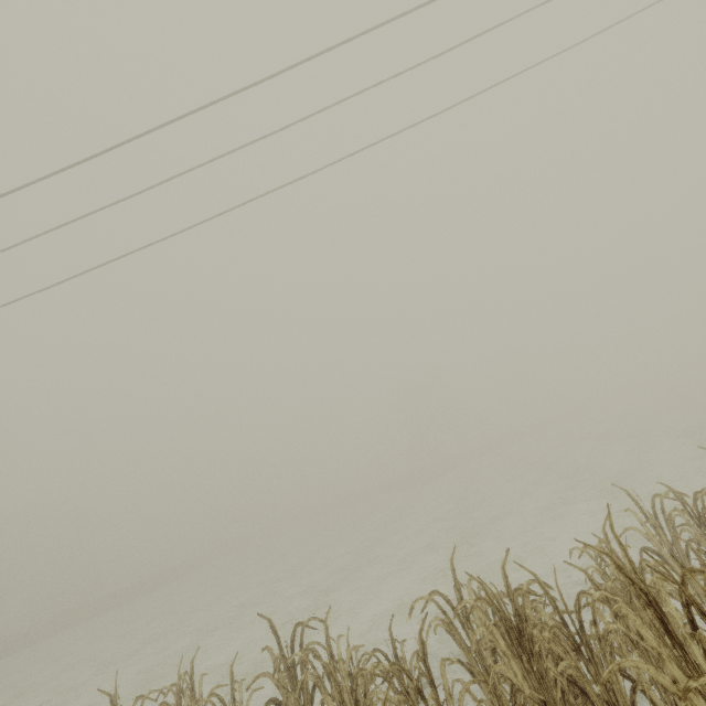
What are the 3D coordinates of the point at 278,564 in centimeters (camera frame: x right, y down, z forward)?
(-595, 1688, 2820)

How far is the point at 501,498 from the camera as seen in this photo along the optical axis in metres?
19.7

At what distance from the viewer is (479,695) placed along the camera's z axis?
504 centimetres

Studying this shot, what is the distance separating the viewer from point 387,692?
7.54 feet

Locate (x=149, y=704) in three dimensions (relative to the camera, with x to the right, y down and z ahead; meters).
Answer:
(-5.70, 9.84, 9.89)

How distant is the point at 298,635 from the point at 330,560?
11377mm

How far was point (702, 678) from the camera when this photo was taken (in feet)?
5.39

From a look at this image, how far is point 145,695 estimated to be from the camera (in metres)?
5.20

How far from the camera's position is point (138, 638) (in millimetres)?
20453

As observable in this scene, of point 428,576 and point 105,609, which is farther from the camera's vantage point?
point 105,609

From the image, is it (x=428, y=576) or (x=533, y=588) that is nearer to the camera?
(x=533, y=588)

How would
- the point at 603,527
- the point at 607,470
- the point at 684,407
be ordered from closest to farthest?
1. the point at 603,527
2. the point at 607,470
3. the point at 684,407

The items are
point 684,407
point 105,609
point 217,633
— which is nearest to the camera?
point 217,633

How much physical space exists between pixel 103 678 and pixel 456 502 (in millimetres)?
20174

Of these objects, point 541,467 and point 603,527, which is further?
point 541,467
